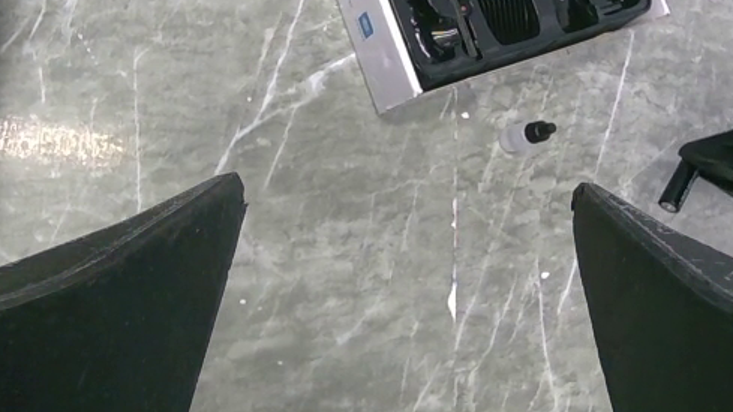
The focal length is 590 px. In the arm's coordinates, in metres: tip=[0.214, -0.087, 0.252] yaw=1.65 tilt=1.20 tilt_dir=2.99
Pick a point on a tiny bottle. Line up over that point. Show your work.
Tiny bottle: at (523, 137)
Spot straight below the gripper: (216, 237)
Offset right in the picture ≈ 0.221 m
Offset up in the picture ≈ 0.087 m
Picture right, in the arm's axes = (cos(yaw), sin(yaw)) = (cos(1.65), sin(1.65)) = (-0.079, 0.997)
Picture up, in the arm's axes = (-sin(yaw), cos(yaw)) = (-0.997, -0.079)
Move = offset right × picture right + offset up × picture up = 0.221 × (-0.079, 0.997) + 0.087 × (-0.997, -0.079) = (-0.104, 0.213) m
Target = tip + move = (0.214, -0.087) + (-0.104, 0.213) = (0.110, 0.126) m
Length of the move = √((-0.104)² + 0.213²) = 0.237 m
Lined up before moving (within 0.02 m)? 0.237 ≥ 0.02, so no
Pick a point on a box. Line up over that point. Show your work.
Box: at (403, 54)
Spot straight below the gripper: (216, 237)
Offset right in the picture ≈ 0.089 m
Offset up in the picture ≈ 0.114 m
Picture right, in the arm's axes = (cos(yaw), sin(yaw)) = (cos(1.65), sin(1.65)) = (-0.079, 0.997)
Picture up, in the arm's axes = (-sin(yaw), cos(yaw)) = (-0.997, -0.079)
Move = offset right × picture right + offset up × picture up = 0.089 × (-0.079, 0.997) + 0.114 × (-0.997, -0.079) = (-0.121, 0.080) m
Target = tip + move = (0.214, -0.087) + (-0.121, 0.080) = (0.093, -0.007) m
Length of the move = √((-0.121)² + 0.080²) = 0.145 m
Lined up before moving (within 0.02 m)? 0.145 ≥ 0.02, so no
